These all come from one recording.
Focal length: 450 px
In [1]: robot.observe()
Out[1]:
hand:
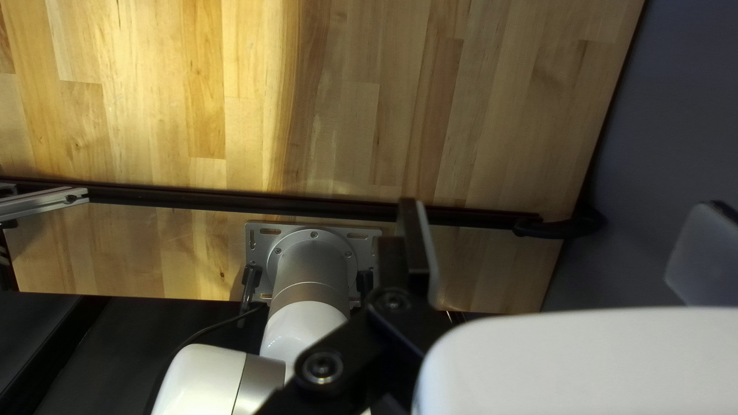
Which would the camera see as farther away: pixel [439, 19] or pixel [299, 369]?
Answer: pixel [439, 19]
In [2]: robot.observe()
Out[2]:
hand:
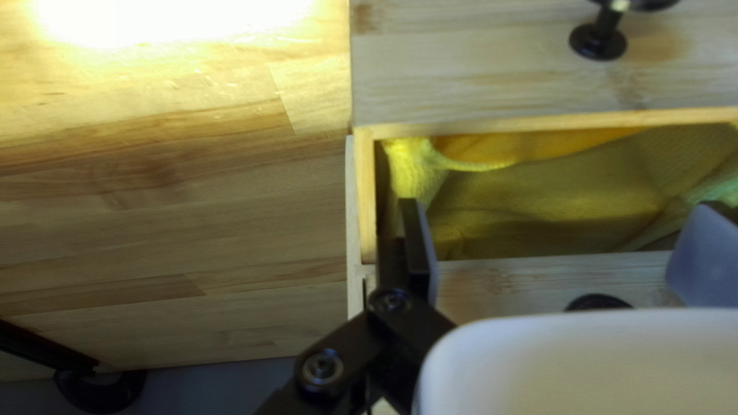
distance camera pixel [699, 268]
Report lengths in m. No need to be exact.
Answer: 0.13
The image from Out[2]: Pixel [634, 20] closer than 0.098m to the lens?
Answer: nope
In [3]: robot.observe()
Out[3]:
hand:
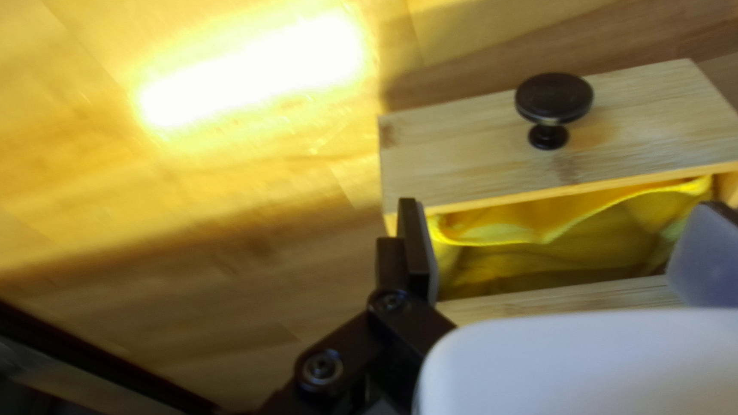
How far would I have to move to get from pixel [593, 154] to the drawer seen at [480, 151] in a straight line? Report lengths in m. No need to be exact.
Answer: 0.05
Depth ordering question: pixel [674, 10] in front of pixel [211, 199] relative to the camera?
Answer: yep
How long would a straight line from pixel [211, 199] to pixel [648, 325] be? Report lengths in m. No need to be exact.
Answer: 0.28
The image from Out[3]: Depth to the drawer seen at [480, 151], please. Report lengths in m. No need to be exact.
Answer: 0.21
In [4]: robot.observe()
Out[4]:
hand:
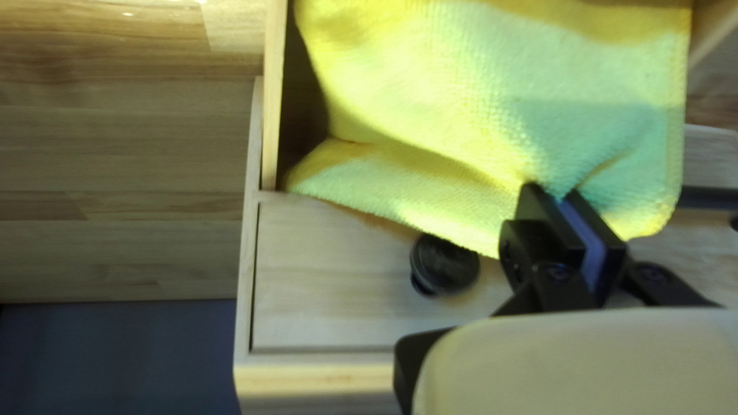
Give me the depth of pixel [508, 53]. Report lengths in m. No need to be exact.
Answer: 0.14
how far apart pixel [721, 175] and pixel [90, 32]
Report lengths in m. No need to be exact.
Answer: 0.35
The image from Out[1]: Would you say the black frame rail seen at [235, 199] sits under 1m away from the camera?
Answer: yep
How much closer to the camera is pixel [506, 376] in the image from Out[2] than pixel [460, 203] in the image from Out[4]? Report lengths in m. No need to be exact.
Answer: 0.10
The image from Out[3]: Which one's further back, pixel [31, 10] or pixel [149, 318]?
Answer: pixel [149, 318]
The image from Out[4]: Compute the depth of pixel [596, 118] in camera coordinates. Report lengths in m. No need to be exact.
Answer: 0.14
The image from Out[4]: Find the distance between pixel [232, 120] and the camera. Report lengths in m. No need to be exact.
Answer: 0.29
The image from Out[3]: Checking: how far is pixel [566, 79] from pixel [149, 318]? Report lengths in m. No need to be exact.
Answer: 0.41
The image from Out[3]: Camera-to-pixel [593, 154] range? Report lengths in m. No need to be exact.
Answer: 0.20
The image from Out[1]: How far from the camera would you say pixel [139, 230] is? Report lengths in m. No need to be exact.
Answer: 0.60
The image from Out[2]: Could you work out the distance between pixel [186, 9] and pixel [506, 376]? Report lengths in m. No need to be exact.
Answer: 0.18
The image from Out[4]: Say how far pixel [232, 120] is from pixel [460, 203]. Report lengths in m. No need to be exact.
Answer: 0.18
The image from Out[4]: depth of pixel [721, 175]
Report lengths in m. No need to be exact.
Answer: 0.26
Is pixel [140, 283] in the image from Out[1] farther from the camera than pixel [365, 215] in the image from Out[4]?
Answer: yep
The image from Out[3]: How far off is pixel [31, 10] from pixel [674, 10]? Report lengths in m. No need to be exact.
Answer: 0.30
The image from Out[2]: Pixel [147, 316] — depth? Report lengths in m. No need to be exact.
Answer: 0.44
